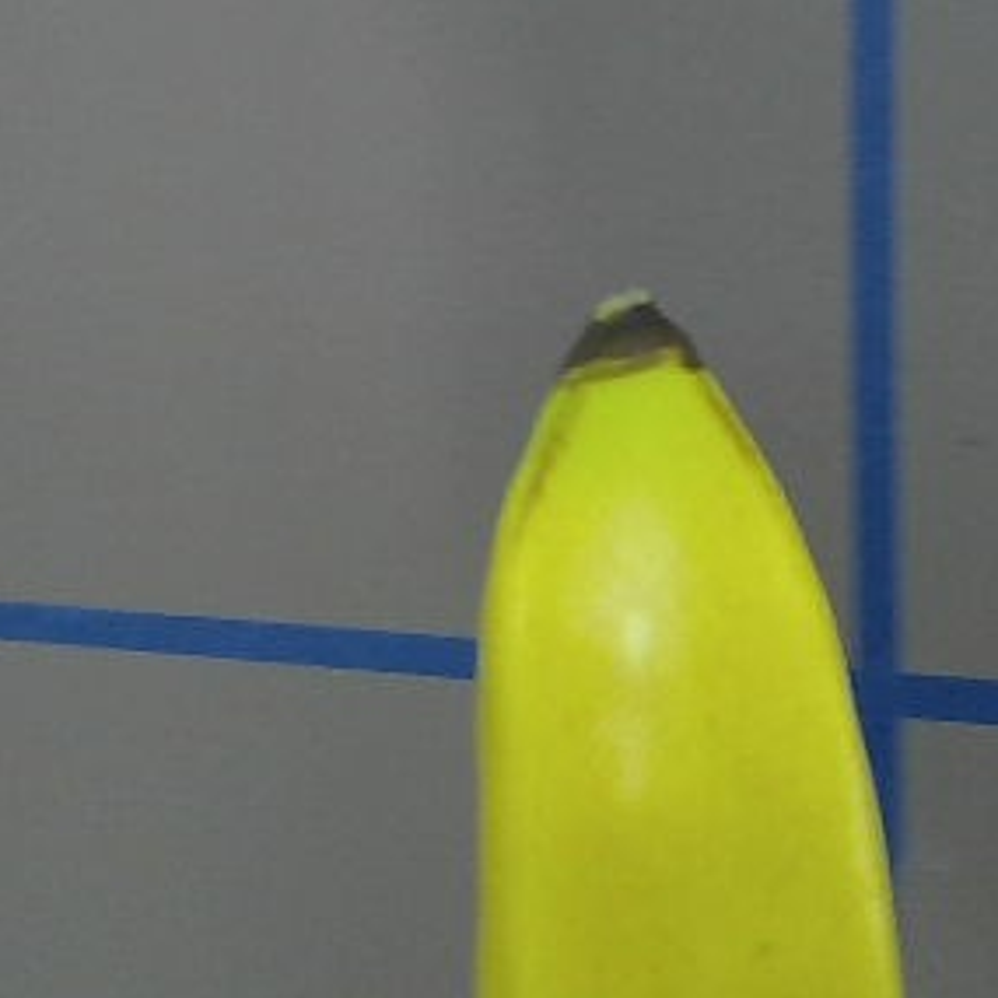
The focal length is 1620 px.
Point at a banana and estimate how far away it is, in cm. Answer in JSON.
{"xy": [684, 877], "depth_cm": 13.6}
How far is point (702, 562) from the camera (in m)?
0.15
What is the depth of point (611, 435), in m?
0.15
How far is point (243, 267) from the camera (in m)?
0.40
